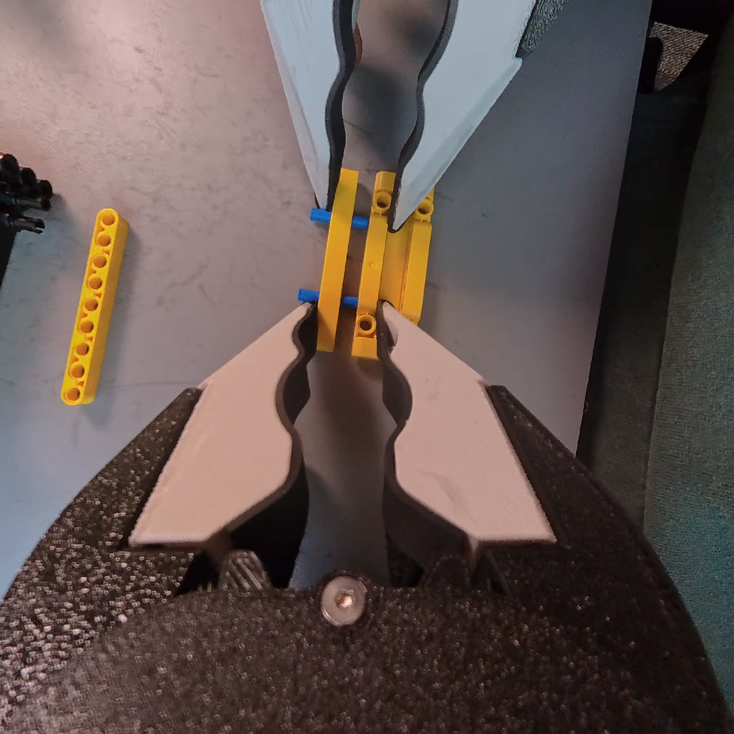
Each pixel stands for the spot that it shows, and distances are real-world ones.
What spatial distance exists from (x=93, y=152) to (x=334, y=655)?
0.18 metres

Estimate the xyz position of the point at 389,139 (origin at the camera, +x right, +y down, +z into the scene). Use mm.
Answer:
(9, -95, 159)

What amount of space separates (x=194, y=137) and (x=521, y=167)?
134mm

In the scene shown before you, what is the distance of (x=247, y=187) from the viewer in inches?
5.99

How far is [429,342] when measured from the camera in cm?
11.4

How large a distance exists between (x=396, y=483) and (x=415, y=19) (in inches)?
7.51

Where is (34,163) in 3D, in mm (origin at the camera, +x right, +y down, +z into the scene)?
(-128, -79, 144)

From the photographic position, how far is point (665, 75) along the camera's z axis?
190 mm

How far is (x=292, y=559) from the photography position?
5.78 inches

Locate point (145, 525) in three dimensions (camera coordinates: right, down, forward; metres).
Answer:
(-0.037, 0.026, 0.065)

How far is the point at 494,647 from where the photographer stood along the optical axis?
0.05 metres

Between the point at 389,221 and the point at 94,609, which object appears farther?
the point at 389,221

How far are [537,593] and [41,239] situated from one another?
0.619 ft

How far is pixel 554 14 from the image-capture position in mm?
94

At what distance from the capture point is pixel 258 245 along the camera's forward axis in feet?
0.50

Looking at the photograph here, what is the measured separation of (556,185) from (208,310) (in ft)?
0.49

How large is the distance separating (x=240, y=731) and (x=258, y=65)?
19.9cm

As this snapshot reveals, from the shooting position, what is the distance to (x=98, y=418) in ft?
0.47

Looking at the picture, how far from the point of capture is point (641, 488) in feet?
0.48

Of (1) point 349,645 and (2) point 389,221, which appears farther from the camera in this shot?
(2) point 389,221
